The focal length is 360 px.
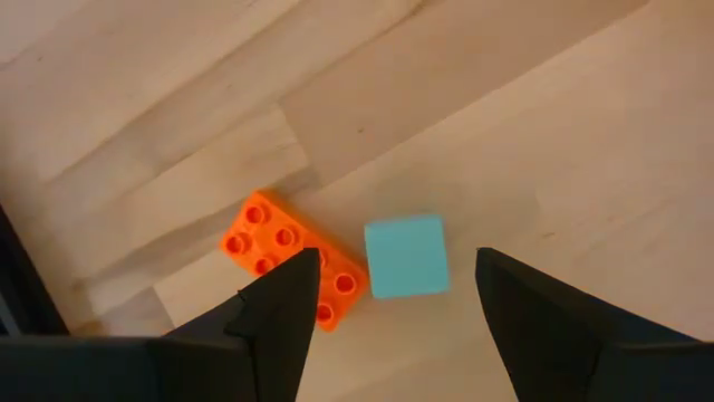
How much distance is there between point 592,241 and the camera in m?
0.169

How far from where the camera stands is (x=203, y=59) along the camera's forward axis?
17.4cm

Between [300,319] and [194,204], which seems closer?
[300,319]

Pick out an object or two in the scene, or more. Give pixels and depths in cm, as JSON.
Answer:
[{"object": "orange block", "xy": [271, 241], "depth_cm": 15.8}, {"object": "teal block", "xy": [407, 256], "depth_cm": 14.3}]

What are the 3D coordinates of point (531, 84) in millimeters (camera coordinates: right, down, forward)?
(81, -57, 169)

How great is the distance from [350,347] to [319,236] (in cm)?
5.9

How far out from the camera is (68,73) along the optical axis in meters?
0.176

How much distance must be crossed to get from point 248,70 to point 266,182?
0.179 ft

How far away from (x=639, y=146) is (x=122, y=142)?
0.248 metres

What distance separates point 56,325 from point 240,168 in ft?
0.401

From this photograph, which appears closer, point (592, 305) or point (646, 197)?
point (592, 305)

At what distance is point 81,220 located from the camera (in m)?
0.177

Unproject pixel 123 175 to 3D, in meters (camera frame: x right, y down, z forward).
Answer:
(-0.117, -0.014, 0.176)

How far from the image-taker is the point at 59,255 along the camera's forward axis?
17.7 cm

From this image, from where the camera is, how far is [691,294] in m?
0.168

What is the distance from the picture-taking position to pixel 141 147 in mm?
175

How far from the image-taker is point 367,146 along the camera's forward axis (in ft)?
0.564
